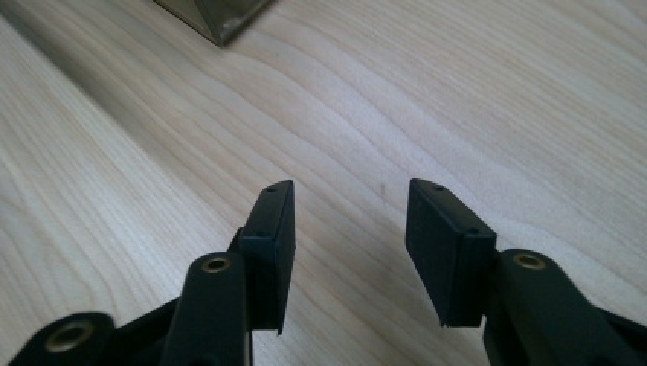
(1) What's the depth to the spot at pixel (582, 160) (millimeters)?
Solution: Estimated at 125 millimeters.
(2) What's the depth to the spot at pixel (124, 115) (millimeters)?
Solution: Estimated at 144 millimeters.
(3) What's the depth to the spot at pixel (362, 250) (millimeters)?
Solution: Estimated at 121 millimeters.
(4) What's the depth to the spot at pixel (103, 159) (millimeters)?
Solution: Estimated at 138 millimeters.
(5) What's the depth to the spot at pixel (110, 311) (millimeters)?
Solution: Estimated at 120 millimeters.
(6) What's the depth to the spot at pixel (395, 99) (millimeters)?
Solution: Estimated at 138 millimeters.
